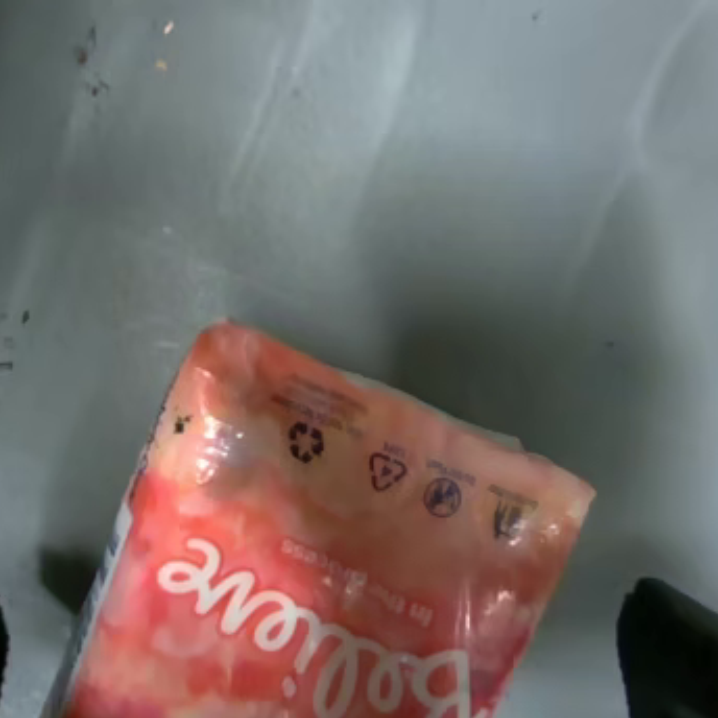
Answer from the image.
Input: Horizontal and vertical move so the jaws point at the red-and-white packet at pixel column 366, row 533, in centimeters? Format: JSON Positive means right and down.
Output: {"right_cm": 0.6, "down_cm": -2.5}
